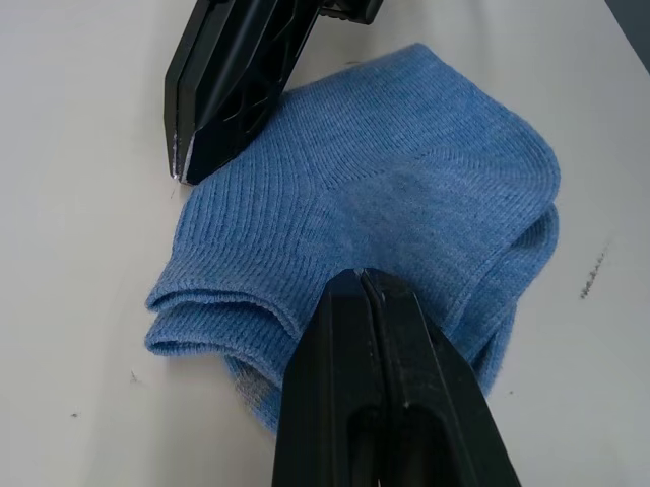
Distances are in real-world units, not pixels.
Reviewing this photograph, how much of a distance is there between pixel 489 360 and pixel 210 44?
0.106m

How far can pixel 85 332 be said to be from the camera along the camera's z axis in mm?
110

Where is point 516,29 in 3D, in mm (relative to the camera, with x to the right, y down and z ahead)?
(74, -83, 154)

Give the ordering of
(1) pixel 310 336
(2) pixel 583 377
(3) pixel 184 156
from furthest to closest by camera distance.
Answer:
(3) pixel 184 156 → (2) pixel 583 377 → (1) pixel 310 336

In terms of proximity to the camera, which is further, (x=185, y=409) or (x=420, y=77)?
(x=420, y=77)

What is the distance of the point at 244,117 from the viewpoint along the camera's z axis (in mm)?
118

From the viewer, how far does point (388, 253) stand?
3.90 inches

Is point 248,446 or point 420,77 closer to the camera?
point 248,446

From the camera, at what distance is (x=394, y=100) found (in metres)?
0.127

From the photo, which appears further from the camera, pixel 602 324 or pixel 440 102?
pixel 440 102

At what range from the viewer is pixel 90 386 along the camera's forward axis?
0.103 meters

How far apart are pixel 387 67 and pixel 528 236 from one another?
0.074 m

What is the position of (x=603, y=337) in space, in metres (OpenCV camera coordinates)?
(0.067, 0.023, 0.095)

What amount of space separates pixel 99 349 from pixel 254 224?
5.4 cm

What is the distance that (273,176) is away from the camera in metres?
0.119

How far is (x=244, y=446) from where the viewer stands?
0.091 m

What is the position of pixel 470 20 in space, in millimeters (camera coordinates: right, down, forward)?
(58, -90, 160)

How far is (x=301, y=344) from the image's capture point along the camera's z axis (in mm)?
71

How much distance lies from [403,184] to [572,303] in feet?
0.171

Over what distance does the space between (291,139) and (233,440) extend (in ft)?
0.284

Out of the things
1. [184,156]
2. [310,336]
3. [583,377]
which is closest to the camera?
[310,336]

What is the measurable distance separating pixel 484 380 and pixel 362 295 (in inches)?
1.44

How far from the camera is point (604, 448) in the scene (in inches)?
3.33
